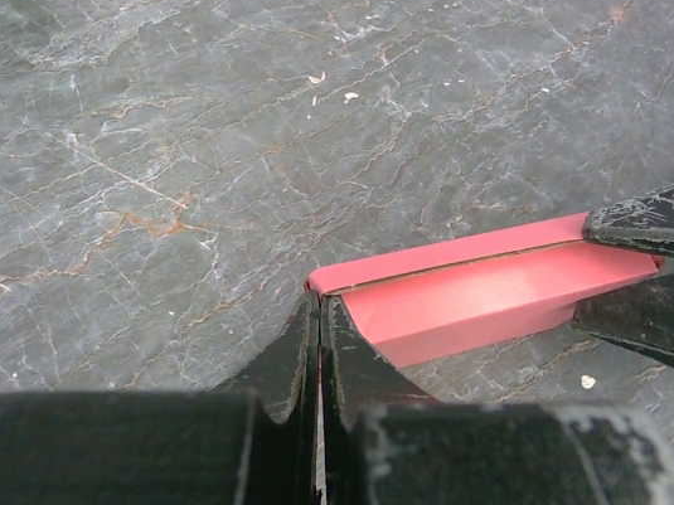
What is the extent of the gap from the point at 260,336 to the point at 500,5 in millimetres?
299

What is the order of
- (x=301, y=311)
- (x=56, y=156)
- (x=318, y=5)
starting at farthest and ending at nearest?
(x=318, y=5) → (x=56, y=156) → (x=301, y=311)

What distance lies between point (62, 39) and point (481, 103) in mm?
263

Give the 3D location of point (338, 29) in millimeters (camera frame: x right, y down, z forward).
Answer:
(1, -149, 326)

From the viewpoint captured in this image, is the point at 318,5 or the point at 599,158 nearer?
the point at 599,158

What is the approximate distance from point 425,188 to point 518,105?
3.78 inches

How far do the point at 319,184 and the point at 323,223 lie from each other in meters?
0.025

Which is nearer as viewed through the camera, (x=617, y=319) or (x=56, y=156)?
(x=617, y=319)

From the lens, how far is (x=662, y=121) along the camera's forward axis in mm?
322

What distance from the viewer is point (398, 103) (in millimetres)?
302

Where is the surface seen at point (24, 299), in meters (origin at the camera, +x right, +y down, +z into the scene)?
(-0.143, 0.021, 0.223)

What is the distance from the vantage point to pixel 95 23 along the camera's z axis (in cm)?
30.5

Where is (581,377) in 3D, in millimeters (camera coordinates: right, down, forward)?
(116, 59, 237)

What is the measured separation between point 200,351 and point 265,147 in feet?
0.389

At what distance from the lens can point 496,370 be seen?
23.4cm

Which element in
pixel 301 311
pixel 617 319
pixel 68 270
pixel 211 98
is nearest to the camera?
pixel 301 311

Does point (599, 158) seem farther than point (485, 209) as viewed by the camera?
Yes

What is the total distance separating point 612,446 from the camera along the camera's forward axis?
0.106 feet

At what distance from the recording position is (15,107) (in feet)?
0.885

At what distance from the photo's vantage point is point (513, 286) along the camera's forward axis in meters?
0.164

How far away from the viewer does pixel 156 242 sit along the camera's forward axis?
24.3 cm

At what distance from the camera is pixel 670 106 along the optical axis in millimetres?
330

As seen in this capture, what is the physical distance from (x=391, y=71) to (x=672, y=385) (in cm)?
23.3
